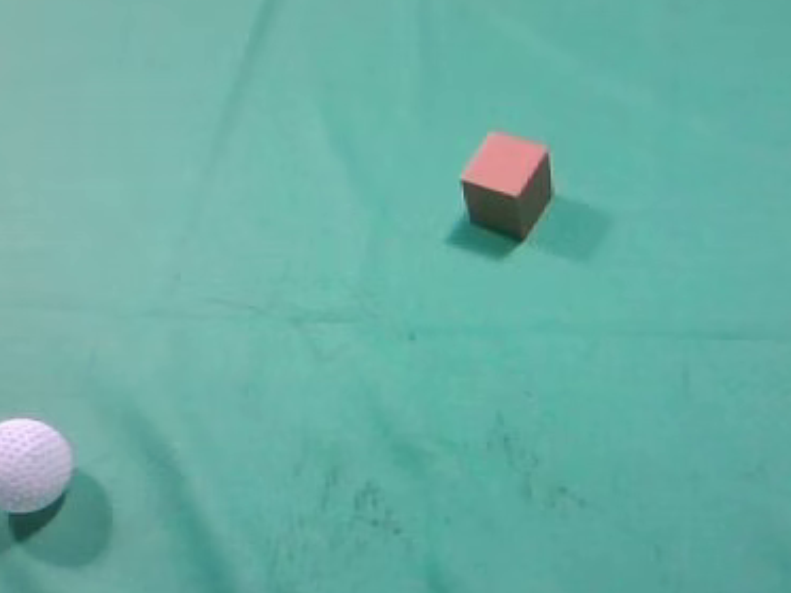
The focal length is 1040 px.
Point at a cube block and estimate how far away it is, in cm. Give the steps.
Pixel: (507, 185)
Edges: (492, 231), (523, 138)
Size in the image = sqrt((523 - 492)^2 + (231 - 138)^2) = 98 px
True size: about 4.4 cm
Distance = focal length * true size / size in the image = 1040 * 4.4 / 98 = 46.7 cm
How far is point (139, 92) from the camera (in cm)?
58.4
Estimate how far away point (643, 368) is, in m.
0.431
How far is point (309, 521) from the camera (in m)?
0.421
